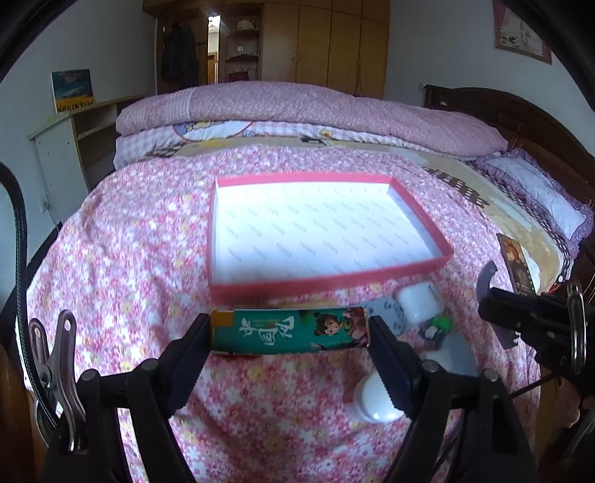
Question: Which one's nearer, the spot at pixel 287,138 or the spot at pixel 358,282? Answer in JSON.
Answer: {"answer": "spot at pixel 358,282"}

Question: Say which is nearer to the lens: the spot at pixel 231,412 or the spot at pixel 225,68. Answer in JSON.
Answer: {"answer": "spot at pixel 231,412"}

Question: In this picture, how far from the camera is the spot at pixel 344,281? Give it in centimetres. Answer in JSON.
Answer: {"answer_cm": 21.5}

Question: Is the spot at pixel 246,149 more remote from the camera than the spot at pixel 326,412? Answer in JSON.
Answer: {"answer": true}

